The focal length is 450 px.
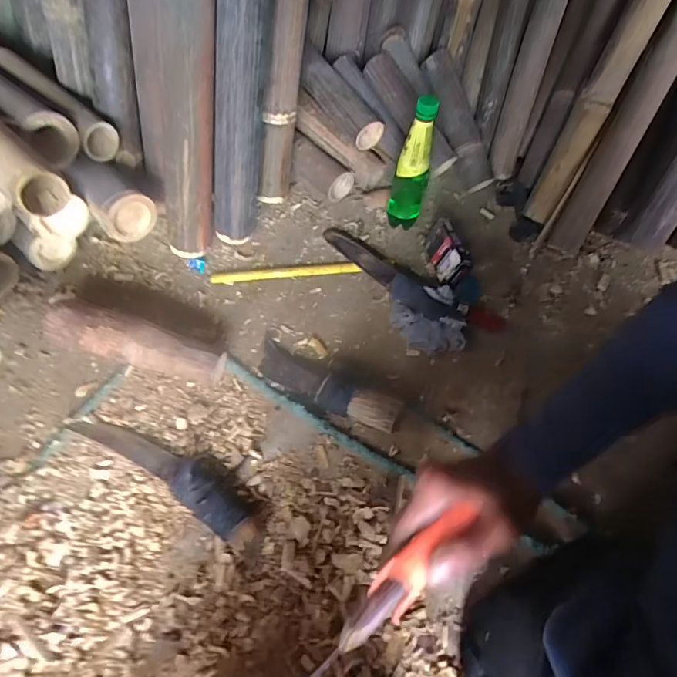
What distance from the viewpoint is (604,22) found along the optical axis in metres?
0.777

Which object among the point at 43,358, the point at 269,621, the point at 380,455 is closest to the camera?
the point at 269,621

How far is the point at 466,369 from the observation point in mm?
661

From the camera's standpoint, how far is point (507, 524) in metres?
0.335

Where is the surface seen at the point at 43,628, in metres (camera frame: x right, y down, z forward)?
(-0.317, 0.312, 0.483)

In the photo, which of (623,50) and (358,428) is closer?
(358,428)

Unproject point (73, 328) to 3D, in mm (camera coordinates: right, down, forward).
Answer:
(-354, -14, 601)

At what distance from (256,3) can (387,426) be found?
53.2cm

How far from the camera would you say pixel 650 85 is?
0.714 m

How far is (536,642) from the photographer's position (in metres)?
0.463

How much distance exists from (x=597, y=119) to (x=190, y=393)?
2.529ft

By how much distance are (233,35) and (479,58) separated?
74.5cm

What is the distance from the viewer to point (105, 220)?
62.0cm

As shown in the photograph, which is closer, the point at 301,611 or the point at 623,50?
the point at 301,611

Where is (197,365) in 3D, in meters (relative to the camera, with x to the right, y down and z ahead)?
(-0.187, 0.036, 0.594)

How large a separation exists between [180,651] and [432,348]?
479 mm

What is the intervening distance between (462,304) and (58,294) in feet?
2.052

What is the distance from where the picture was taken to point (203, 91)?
1.891 ft

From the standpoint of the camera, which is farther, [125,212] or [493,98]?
[493,98]

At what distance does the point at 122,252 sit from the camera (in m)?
0.743

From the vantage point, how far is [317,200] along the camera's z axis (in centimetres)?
80.4

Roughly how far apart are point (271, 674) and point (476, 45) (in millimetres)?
1217

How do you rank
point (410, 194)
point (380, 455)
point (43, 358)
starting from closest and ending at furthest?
point (380, 455)
point (43, 358)
point (410, 194)
